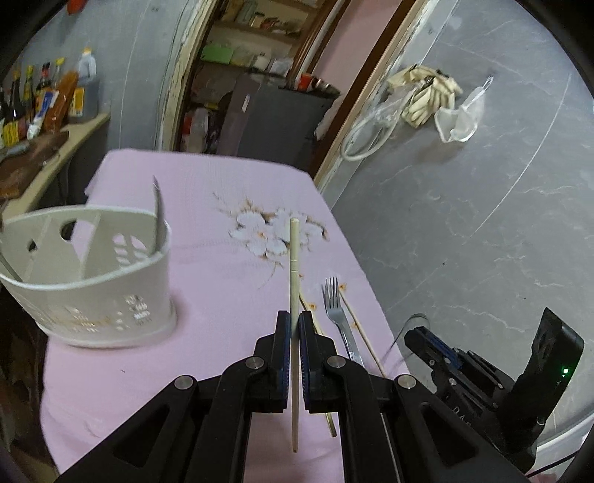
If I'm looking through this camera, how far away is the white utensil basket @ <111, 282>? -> 109 mm.
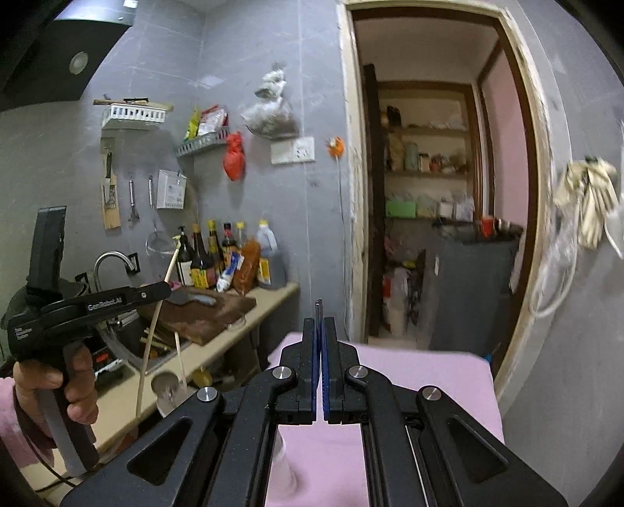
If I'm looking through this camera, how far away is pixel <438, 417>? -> 51 mm.
